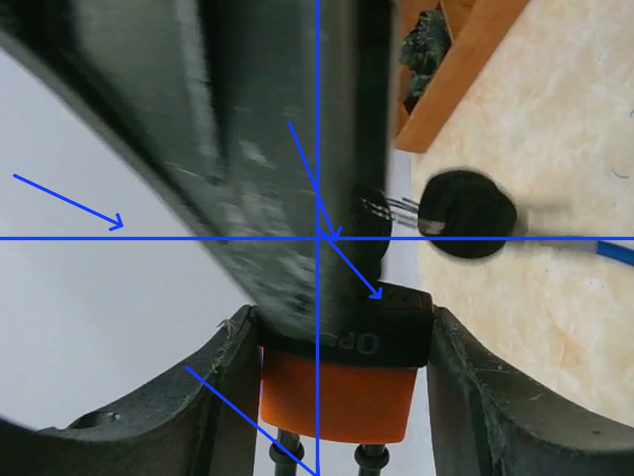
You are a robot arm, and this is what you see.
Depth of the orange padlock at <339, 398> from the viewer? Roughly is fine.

133 millimetres

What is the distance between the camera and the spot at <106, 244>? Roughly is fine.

633 millimetres

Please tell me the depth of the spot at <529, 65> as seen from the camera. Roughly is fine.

520 millimetres

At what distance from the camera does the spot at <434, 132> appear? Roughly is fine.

687 millimetres

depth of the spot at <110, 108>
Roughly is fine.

96 millimetres

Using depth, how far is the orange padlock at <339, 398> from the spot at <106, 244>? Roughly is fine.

562 millimetres

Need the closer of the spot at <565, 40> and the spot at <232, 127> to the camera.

the spot at <232, 127>

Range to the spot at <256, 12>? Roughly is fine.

84 millimetres

